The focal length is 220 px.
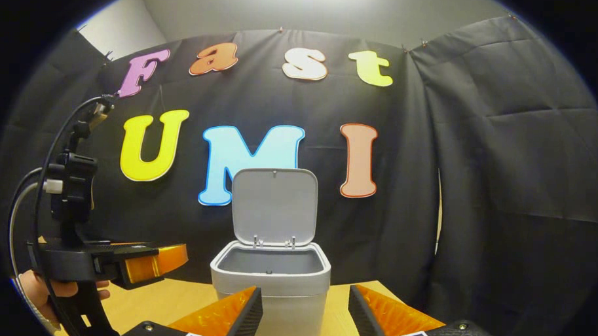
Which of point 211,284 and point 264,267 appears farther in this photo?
point 211,284

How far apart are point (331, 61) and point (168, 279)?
48.58 inches

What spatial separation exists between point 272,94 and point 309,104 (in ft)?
0.47

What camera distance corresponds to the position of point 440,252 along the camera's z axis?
60.5cm

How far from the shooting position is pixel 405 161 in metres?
0.75

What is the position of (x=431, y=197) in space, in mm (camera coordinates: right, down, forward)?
(511, 107, 679)

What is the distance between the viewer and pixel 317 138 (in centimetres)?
70.6

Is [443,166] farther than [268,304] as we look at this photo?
Yes

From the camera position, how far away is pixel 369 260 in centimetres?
71.1

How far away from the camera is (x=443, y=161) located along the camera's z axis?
0.67 m

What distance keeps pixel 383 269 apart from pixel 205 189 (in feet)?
2.47

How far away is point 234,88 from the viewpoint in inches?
28.60

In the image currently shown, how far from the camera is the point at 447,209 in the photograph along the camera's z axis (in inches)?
24.49

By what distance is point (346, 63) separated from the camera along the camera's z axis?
2.702 ft

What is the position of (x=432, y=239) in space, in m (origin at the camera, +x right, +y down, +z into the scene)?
(0.532, 0.299, 0.655)

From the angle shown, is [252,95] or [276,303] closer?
[276,303]

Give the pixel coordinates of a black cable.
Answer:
[36,221]

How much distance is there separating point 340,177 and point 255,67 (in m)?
0.61
